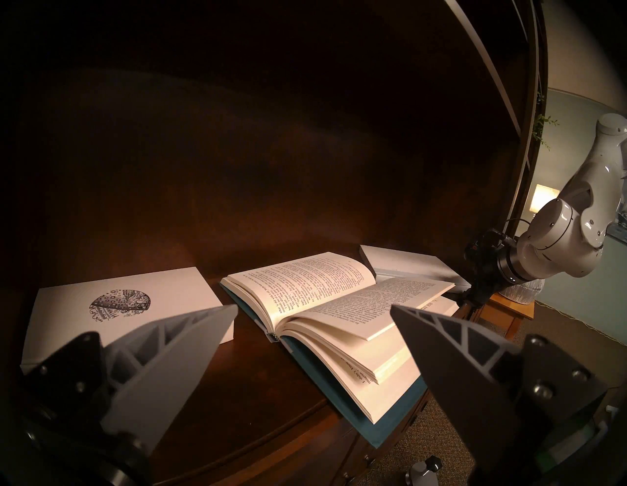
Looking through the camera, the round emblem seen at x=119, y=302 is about 26.3 cm away.
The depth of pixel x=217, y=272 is 41.6 cm.
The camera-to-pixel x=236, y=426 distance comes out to 18.9 cm.
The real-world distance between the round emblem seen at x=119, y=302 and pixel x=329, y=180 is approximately 42.8 cm.
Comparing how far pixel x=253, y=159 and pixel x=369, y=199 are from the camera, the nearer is pixel x=253, y=159.
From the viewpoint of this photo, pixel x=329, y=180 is 51.2 cm away.
